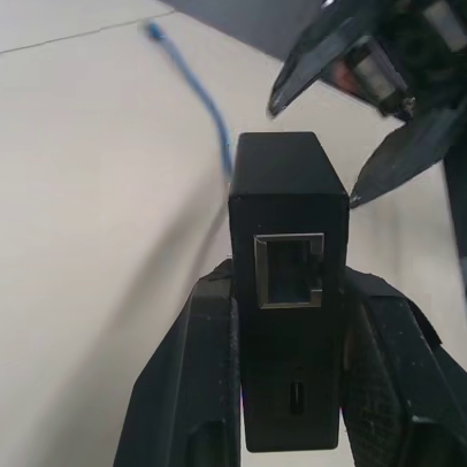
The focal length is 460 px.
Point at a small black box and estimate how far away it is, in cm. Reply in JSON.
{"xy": [289, 206], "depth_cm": 7.6}
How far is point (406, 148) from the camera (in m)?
0.171
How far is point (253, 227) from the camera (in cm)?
7.6
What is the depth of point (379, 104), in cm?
18.4
